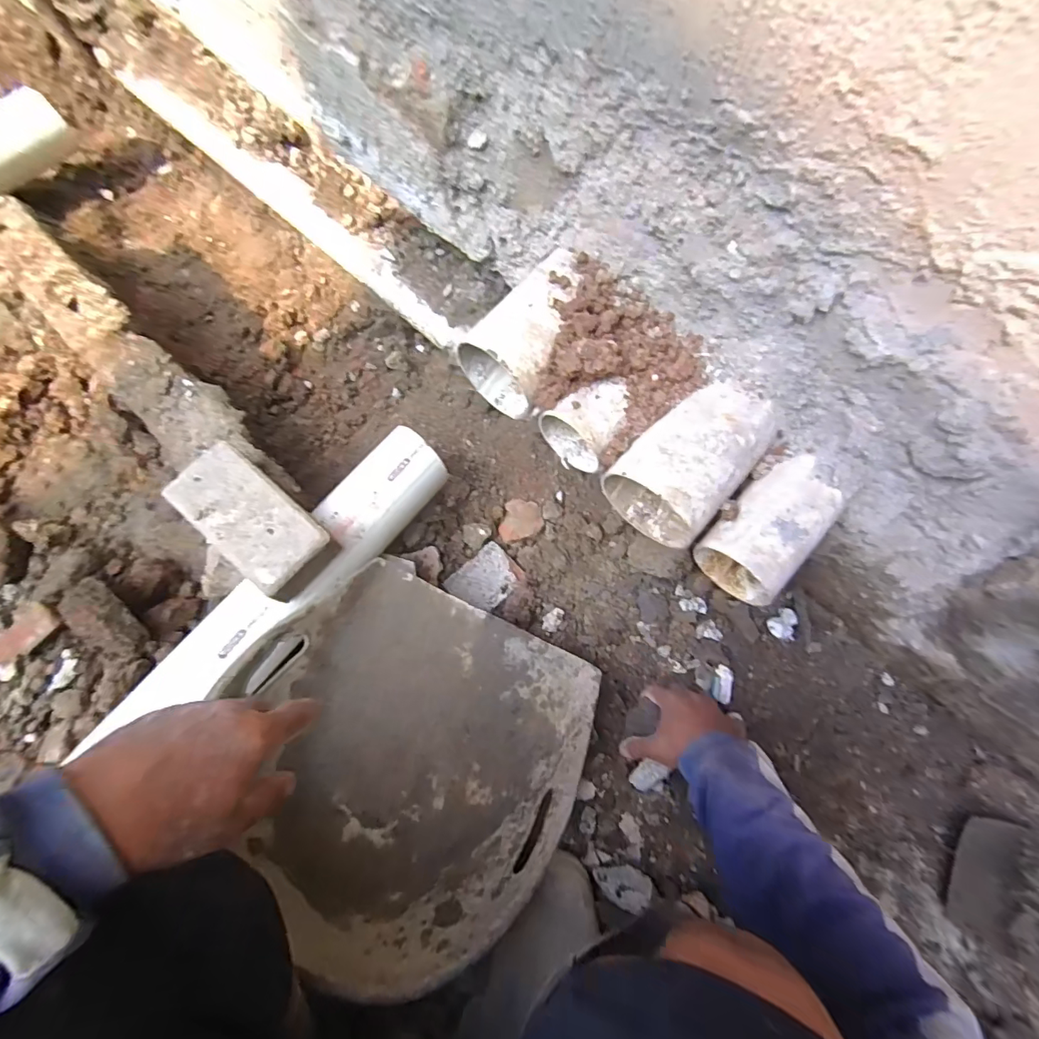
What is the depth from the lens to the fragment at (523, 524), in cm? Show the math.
Edge pixels: (498, 525), (544, 525)
Actual size parallel to the image plane ≈ 7.7 cm
Size in pixels = 544 − 498 = 46 px
Focal length ≈ 490 px
Distance from the camera = focal length × actual size / size in pixels = 490 × 7.7 / 46 = 82.0 cm
